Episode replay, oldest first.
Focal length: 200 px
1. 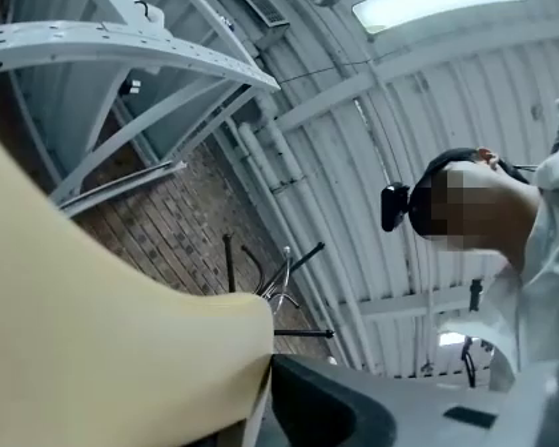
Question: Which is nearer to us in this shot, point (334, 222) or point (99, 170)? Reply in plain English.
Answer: I'd say point (99, 170).

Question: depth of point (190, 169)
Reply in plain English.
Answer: Looks like 1.11 meters.

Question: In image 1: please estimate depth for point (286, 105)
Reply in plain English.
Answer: 1.54 meters, roughly.

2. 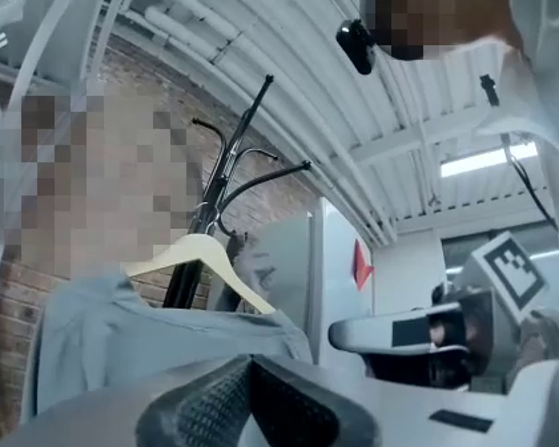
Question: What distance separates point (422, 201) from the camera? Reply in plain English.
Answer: Its depth is about 2.73 meters.

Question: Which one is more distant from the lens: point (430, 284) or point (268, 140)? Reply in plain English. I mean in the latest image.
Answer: Point (430, 284) lies farther out.

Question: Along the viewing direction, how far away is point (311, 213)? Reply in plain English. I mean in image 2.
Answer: It's 0.64 meters away.

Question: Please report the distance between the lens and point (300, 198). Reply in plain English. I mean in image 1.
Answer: It's 1.46 meters away.

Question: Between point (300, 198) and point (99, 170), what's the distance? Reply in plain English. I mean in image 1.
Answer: About 1.21 meters.

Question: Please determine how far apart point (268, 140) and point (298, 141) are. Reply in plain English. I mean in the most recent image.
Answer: 0.25 meters

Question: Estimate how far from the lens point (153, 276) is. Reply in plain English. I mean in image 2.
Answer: Estimated at 0.71 meters.

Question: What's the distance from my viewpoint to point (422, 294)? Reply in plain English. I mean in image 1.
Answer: The camera is 1.76 meters from point (422, 294).

